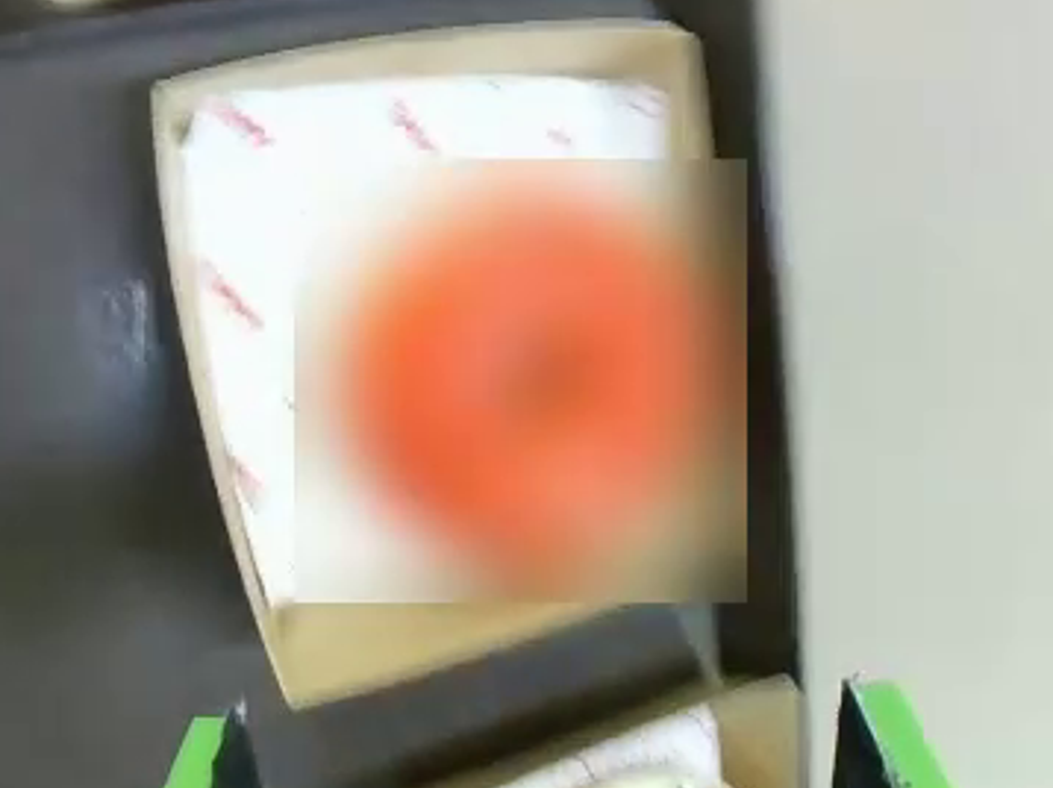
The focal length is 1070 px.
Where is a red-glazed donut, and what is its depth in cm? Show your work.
Position in the image: (530, 345)
Endpoints: (421, 519), (643, 222)
Span in the image = √((643 − 421)² + (519 − 222)²) = 371 px
Real span ≈ 9.1 cm
Depth = focal length × real span / span in the image = 1070 × 9.1 / 371 = 26.2 cm
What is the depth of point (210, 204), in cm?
23.2
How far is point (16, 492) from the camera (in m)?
0.233
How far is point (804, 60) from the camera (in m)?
0.330
